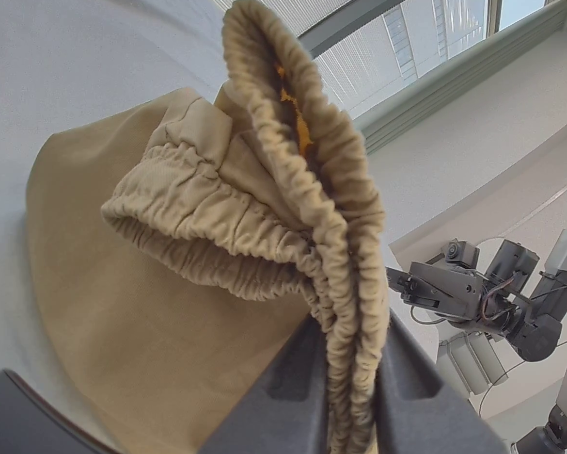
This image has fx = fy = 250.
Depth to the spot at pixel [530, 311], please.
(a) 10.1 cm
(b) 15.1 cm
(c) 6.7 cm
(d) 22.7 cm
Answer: d
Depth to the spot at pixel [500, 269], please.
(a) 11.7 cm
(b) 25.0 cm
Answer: b
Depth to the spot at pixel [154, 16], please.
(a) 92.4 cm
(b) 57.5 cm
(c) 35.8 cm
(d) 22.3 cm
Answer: c
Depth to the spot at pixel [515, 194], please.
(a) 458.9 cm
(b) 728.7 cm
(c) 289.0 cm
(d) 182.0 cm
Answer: d
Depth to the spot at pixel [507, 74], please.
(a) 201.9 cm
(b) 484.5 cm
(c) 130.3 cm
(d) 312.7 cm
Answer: c
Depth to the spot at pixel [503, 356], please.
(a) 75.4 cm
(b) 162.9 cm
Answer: b
